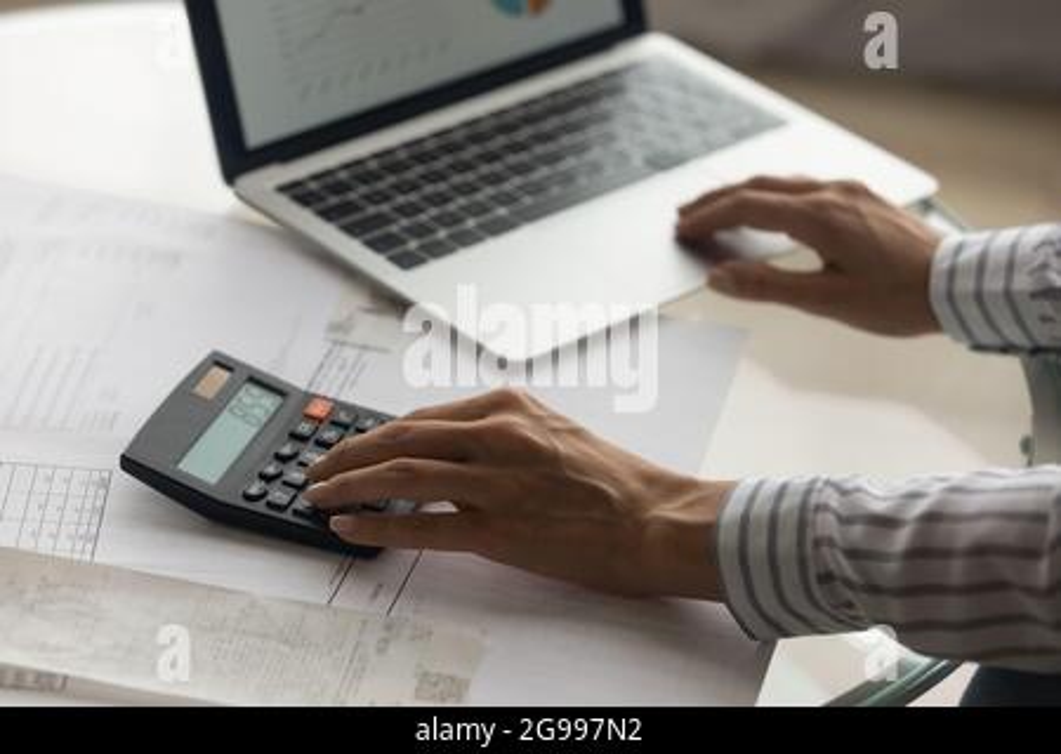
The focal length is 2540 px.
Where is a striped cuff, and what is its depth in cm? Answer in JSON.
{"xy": [776, 561], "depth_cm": 109.0}
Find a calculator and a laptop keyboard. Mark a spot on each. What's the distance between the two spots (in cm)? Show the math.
Calculator: pixel (248, 451), depth ≈ 115.0 cm
Laptop keyboard: pixel (529, 161), depth ≈ 140.0 cm
Difference in the image plane ≈ 19.8 cm
Depth difference = 140.0 - 115.0 = 25.0 cm
Straight-line distance = sqrt(difference in the image plane^2 + depth difference^2) = sqrt(19.8^2 + 25.0^2) = 31.9 cm
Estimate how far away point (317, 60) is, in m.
1.379
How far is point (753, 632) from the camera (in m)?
1.093
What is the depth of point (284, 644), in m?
1.072
